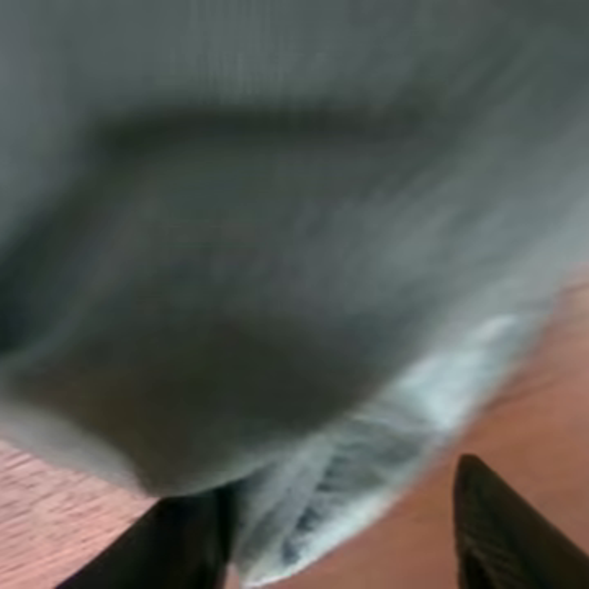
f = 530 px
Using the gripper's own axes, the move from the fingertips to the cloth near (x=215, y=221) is 0.018 metres left, 0.048 metres up and 0.003 metres forward.
